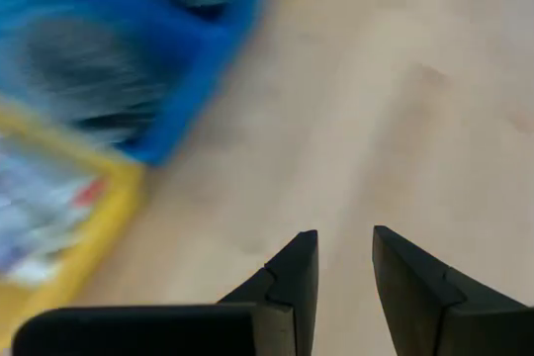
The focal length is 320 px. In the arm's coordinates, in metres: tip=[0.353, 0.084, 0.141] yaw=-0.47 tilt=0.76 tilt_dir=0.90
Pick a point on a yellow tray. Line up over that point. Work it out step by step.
Yellow tray: at (20, 303)
Going straight down, the gripper lands at: (291, 279)
Offset right in the image ≈ -0.165 m
Offset up in the image ≈ -0.019 m
Image right, in the arm's axes = (cos(yaw), sin(yaw)) = (cos(-0.47), sin(-0.47)) = (0.892, -0.453)
Image up, in the arm's axes = (-sin(yaw), cos(yaw)) = (0.453, 0.892)
Move = offset right * image right + offset up * image up = -0.165 * (0.892, -0.453) + (-0.019) * (0.453, 0.892) = (-0.156, 0.058) m
Goal = tip + move = (0.353, 0.084) + (-0.156, 0.058) = (0.197, 0.142) m
Distance to move = sqrt((-0.156)^2 + 0.058^2) = 0.166 m
Lined up before moving (within 0.02 m)? 0.166 >= 0.02, so no
